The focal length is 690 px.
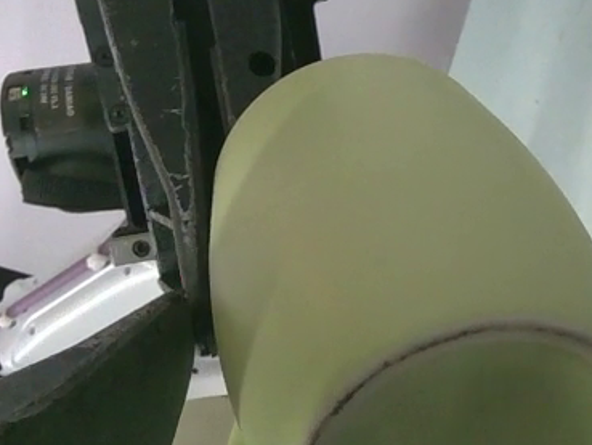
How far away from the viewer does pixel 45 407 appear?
0.09 m

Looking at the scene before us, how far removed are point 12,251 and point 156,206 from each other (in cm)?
67.0

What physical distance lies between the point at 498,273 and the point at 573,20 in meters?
0.58

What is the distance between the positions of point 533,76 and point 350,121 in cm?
57.8

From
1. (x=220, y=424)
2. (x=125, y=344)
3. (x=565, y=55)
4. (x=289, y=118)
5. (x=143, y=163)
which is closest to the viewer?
(x=125, y=344)

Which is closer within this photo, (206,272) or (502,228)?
(502,228)

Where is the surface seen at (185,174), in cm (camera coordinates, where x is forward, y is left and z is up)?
(18.3, 2.7, 1.2)

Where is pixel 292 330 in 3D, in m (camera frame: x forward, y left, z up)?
(0.106, 0.000, -0.016)

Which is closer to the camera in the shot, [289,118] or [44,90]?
[289,118]

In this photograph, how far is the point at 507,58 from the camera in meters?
0.69

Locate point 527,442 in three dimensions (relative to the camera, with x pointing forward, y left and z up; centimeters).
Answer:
(10.1, -3.5, -3.4)

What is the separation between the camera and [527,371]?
0.09 m

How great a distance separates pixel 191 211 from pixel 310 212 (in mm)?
64

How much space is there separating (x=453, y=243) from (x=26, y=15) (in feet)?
2.35

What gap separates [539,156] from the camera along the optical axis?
0.63 meters

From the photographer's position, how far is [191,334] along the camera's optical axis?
5.79 inches

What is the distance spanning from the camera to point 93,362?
0.10 meters

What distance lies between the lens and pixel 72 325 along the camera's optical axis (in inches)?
17.02

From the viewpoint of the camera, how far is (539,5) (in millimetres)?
647

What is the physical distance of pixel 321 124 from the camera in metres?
0.13

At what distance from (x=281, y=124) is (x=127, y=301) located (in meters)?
0.30

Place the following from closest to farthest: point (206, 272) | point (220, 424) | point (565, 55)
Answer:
point (206, 272) < point (565, 55) < point (220, 424)

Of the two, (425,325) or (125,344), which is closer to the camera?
(425,325)
